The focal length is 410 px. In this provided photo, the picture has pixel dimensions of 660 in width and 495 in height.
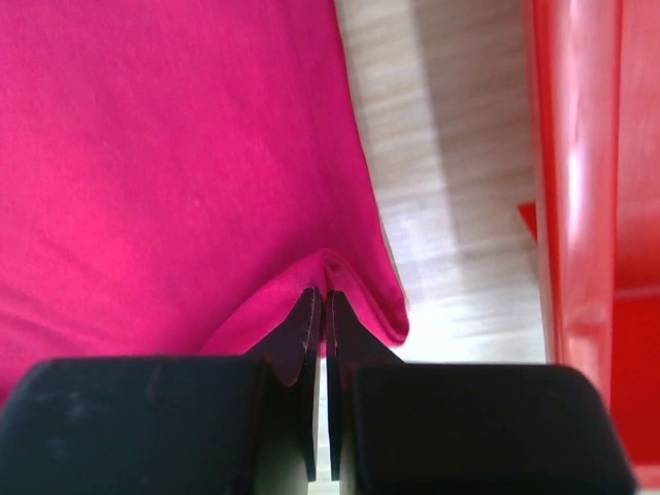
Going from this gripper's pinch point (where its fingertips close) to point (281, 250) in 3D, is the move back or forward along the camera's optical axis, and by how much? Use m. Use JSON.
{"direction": "forward", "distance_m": 0.044}

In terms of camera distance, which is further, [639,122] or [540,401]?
[639,122]

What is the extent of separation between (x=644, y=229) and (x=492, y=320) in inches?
2.91

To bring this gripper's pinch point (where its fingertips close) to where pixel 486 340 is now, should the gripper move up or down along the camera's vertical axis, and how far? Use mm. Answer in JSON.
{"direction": "down", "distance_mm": 30}

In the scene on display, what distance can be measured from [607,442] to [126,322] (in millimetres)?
253

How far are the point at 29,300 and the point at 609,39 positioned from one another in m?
0.29

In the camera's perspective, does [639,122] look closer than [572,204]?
No

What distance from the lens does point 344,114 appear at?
15.8 centimetres

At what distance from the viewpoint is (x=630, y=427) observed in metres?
0.13

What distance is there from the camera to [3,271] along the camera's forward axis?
231mm

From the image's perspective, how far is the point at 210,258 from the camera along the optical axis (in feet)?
0.67

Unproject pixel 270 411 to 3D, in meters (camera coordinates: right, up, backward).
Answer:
(-0.007, -0.018, -0.045)

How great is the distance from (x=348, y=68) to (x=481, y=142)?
0.06 meters

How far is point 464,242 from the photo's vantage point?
0.18m

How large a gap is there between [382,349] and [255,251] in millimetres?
120

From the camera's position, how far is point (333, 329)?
0.330 feet

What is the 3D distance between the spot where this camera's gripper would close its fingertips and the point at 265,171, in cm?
6.3

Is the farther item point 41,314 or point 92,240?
point 41,314

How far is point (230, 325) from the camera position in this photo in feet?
0.72

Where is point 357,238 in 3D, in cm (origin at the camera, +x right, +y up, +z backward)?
(1.2, 0.4, -18.2)

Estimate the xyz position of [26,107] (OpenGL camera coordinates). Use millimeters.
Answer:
(-136, 62, -178)

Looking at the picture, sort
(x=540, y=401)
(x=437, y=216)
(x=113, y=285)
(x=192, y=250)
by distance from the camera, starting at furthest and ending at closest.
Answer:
(x=113, y=285) → (x=192, y=250) → (x=437, y=216) → (x=540, y=401)

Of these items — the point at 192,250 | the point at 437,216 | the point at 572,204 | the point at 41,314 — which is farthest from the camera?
the point at 41,314

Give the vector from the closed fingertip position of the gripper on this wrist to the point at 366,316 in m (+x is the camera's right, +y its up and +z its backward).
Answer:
(0.020, -0.015, -0.044)

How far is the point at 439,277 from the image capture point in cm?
19.1

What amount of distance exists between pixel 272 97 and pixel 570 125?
113 mm

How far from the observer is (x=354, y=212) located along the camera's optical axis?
176 millimetres
